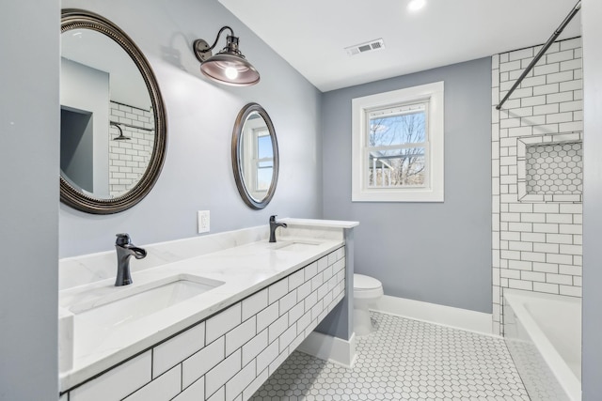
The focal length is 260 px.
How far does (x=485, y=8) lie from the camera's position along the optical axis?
1744 mm

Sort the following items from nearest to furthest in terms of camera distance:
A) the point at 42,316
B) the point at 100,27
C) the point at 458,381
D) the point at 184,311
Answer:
the point at 42,316
the point at 184,311
the point at 100,27
the point at 458,381

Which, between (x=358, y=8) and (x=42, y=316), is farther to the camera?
(x=358, y=8)

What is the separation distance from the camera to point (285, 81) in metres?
2.38

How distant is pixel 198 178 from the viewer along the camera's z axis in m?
1.51

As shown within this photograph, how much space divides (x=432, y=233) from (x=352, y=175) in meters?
1.00

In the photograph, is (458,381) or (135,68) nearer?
(135,68)

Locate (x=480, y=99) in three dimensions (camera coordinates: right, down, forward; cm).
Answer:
(162, -92, 237)

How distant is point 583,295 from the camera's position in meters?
0.70

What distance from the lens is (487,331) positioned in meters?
2.32

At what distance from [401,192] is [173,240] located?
217 centimetres

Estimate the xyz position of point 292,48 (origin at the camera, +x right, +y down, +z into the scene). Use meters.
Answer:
(-0.07, -1.27, 2.18)

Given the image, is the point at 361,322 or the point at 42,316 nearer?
the point at 42,316

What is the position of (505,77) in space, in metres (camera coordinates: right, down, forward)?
(1.79, -1.08, 2.28)

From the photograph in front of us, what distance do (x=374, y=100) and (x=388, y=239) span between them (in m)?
1.50

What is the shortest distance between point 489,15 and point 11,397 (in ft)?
9.00

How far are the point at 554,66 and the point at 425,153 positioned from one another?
113 centimetres

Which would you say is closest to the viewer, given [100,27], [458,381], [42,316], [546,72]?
[42,316]

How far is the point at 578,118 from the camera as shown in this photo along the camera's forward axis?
6.70ft

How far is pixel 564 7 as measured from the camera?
1.73 meters

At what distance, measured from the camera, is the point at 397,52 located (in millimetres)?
2240

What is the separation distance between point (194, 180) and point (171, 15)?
868mm

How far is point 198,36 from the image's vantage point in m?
1.53
